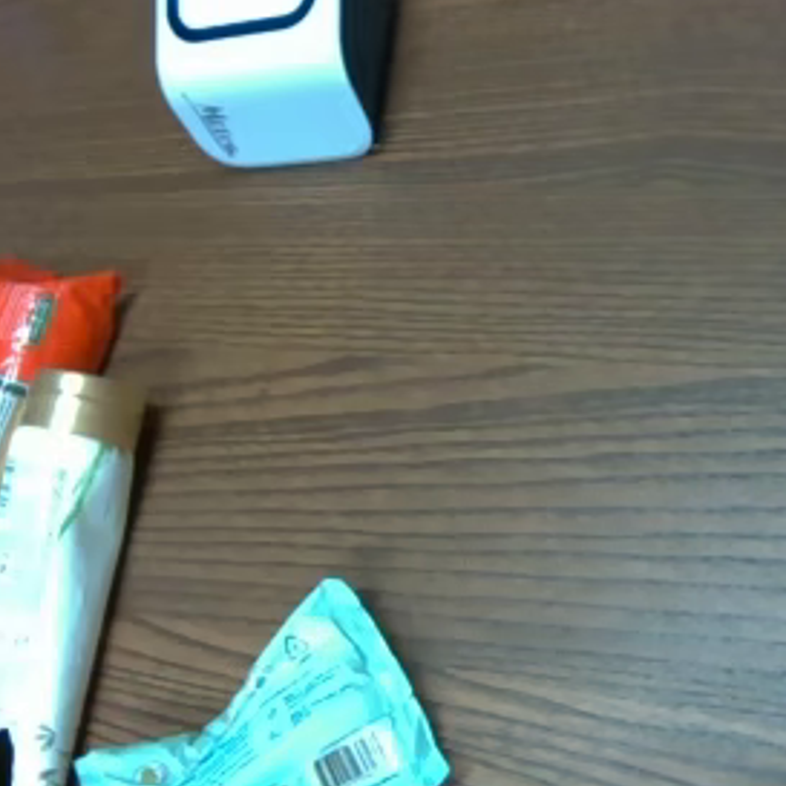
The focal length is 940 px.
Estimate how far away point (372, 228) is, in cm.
41.5
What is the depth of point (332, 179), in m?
0.431
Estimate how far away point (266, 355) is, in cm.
41.3
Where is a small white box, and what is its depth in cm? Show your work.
Position in the image: (272, 1)
Edges: (156, 46), (387, 46)
Apparent size = 387 - 156 = 231 px
Physical size ≈ 10.0 cm
Distance = focal length × physical size / apparent size = 940 × 10.0 / 231 = 40.7 cm
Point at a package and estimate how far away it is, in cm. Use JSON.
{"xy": [318, 747], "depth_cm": 31.6}
